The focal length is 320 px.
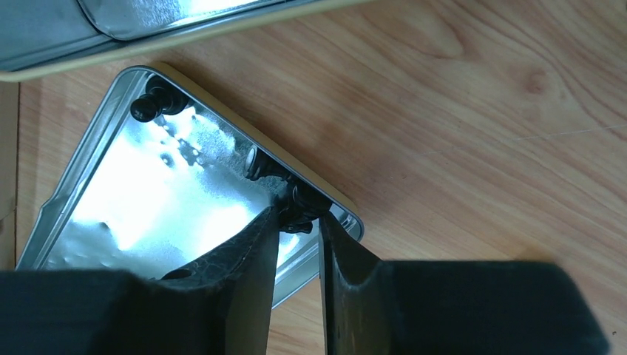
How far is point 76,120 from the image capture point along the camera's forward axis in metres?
0.135

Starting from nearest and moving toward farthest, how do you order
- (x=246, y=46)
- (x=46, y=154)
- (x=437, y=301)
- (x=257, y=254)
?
(x=437, y=301), (x=257, y=254), (x=246, y=46), (x=46, y=154)

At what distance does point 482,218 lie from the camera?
0.498 feet

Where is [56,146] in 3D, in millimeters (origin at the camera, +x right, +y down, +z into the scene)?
(-115, -13, 143)

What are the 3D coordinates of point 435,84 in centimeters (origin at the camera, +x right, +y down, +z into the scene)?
(4.7, -3.4, 11.8)

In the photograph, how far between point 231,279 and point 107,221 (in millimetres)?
131

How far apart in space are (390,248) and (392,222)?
0.018m

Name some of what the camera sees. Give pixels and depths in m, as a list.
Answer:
- shiny tin [163,200]: 0.155 m

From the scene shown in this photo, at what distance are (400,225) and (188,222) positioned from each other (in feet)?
0.353

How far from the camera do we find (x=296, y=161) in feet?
0.455

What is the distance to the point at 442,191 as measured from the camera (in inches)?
5.68

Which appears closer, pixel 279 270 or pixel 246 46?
pixel 246 46

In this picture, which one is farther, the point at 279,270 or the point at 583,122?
the point at 279,270

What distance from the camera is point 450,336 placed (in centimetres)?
3.0

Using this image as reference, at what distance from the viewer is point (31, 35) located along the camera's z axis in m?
0.114

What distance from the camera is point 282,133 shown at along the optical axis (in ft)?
0.437

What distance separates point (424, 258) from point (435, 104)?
8.6 centimetres

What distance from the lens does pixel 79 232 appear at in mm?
171
